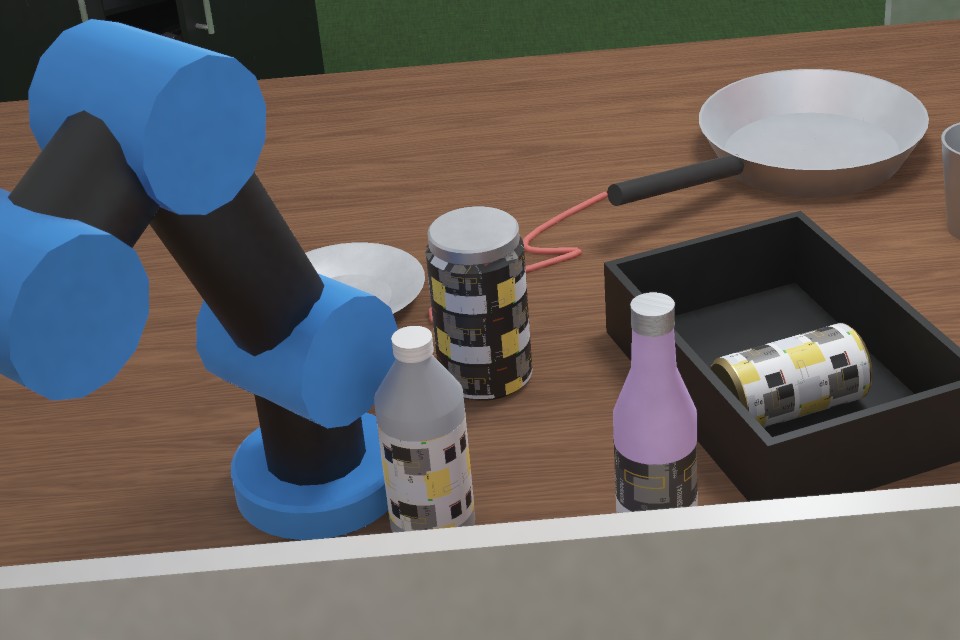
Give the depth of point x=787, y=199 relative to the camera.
171 cm.
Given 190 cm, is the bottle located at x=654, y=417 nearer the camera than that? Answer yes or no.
Yes.
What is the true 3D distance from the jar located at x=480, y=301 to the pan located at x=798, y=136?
58 cm.
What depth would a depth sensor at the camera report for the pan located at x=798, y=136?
182 cm.
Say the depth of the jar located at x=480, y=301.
139 cm.
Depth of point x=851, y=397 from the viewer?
138 cm.
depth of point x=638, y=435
117 cm.
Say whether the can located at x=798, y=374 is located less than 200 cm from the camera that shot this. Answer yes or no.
Yes.
